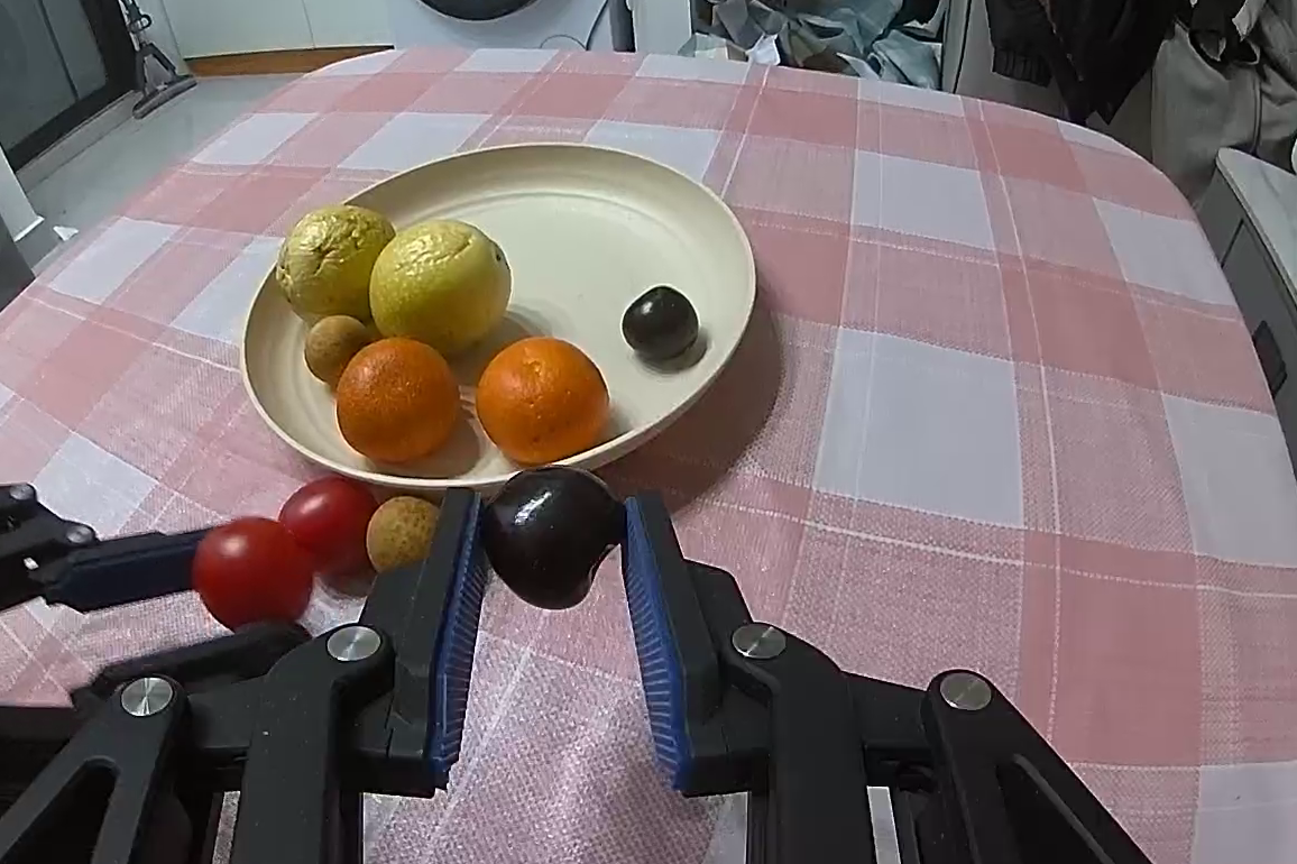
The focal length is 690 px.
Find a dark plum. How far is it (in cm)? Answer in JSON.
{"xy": [550, 549], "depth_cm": 11.2}
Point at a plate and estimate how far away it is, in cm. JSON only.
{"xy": [632, 221], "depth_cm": 29.8}
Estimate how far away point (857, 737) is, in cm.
6.1
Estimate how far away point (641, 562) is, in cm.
10.3
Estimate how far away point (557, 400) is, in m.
0.20
